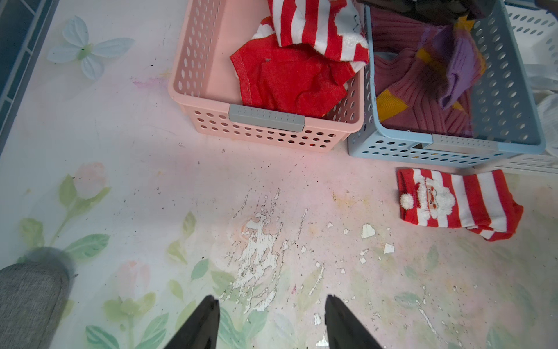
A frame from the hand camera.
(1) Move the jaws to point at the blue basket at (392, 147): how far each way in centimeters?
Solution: Right 15.7 centimeters, up 1.4 centimeters.
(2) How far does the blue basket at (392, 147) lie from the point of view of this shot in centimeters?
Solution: 25.5 centimeters.
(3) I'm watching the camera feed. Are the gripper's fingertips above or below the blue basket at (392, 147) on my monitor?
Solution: Below.
